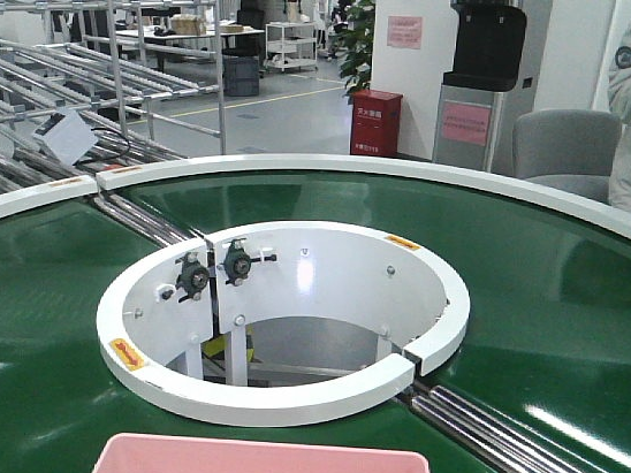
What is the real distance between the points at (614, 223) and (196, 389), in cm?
105.1
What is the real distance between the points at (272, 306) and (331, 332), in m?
1.14
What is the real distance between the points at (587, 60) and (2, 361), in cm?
332.5
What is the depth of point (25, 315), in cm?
98.9
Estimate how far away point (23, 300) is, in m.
1.05
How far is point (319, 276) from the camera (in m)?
1.28
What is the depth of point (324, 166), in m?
1.71
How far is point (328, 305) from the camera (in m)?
1.31
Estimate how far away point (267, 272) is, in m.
1.27
